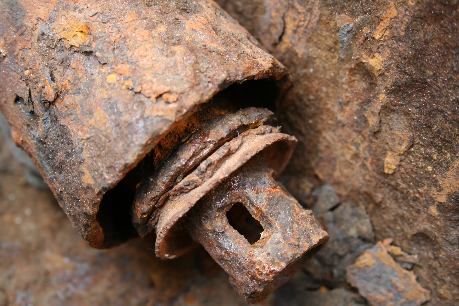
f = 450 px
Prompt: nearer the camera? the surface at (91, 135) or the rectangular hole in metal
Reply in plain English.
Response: The surface at (91, 135), it seems.

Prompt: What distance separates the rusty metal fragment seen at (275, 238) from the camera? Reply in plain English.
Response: Roughly 188 mm from the viewpoint.

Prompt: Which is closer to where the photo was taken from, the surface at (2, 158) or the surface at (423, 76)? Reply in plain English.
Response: The surface at (423, 76) is nearer.

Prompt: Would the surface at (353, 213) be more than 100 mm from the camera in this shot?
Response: Yes

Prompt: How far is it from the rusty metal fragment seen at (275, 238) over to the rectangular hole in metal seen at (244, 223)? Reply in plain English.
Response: About 43 mm apart.

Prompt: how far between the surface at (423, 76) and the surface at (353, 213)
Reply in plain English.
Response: They're about 83 mm apart.

